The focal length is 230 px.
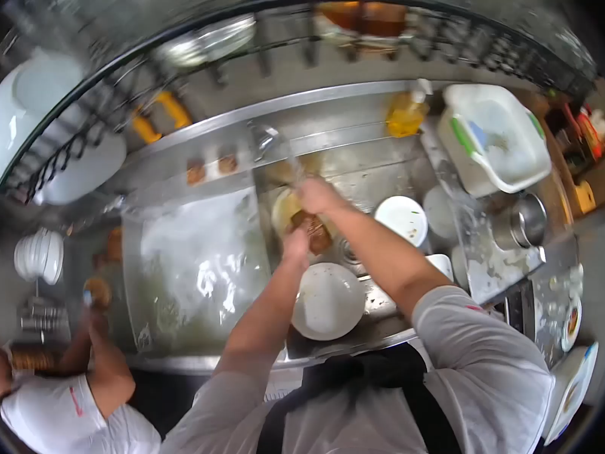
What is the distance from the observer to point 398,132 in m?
0.621

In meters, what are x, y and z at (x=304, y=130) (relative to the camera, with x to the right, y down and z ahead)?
(0.008, -0.270, 0.618)

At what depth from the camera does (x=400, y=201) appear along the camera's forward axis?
2.486ft

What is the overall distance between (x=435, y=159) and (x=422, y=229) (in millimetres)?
245

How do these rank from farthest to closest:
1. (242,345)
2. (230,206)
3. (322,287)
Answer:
(230,206) > (322,287) > (242,345)

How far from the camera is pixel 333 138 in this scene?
2.161 feet

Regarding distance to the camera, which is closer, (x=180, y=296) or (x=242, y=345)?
(x=242, y=345)

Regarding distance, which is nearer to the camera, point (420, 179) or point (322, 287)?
point (322, 287)

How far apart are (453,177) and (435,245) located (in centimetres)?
26.0

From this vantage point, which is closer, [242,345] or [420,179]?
[242,345]

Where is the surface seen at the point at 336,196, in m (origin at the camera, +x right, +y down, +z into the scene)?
(0.073, -0.065, 0.492)

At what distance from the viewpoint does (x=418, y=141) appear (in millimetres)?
653

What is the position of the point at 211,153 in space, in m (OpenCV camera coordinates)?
(-0.276, -0.222, 0.647)

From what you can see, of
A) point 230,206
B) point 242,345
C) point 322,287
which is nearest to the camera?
point 242,345

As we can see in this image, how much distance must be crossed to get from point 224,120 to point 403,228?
0.644 metres

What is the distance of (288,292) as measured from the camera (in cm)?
44.8

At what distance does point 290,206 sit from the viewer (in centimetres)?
82.6

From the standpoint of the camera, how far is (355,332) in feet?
1.938

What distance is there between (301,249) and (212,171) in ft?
1.251

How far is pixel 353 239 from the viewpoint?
1.404 ft

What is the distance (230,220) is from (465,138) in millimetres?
730

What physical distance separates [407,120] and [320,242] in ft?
1.352

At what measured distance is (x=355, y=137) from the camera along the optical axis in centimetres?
67.8
